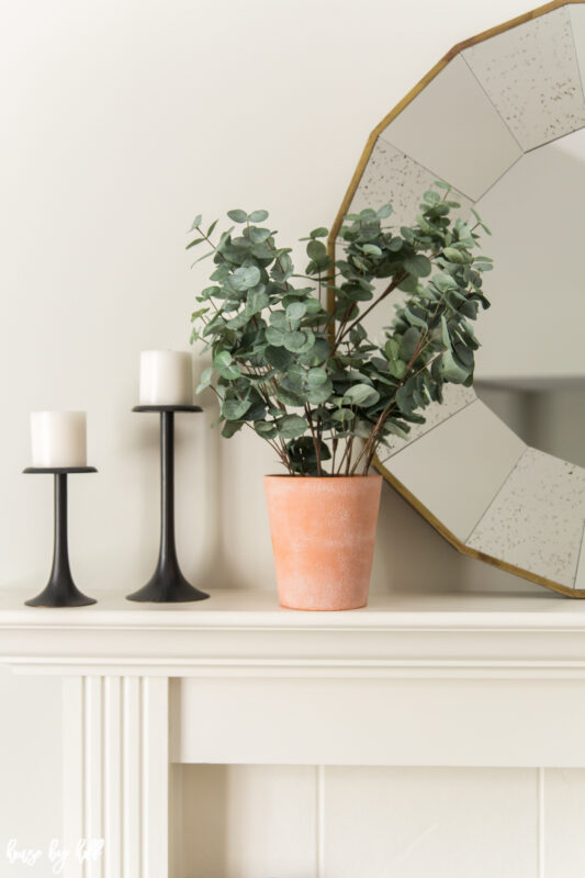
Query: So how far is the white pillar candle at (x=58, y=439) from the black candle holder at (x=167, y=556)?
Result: The white pillar candle at (x=58, y=439) and the black candle holder at (x=167, y=556) are 0.7 ft apart.
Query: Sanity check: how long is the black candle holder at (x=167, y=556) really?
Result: Measured end to end, the black candle holder at (x=167, y=556) is approximately 0.9 ft.
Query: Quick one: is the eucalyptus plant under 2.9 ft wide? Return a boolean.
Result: true
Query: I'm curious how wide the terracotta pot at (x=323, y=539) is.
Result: The real width of the terracotta pot at (x=323, y=539) is roughly 0.5 ft.
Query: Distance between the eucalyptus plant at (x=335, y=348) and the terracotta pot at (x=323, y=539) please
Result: A straight line from the eucalyptus plant at (x=335, y=348) to the terracotta pot at (x=323, y=539) would be 0.8 ft long.
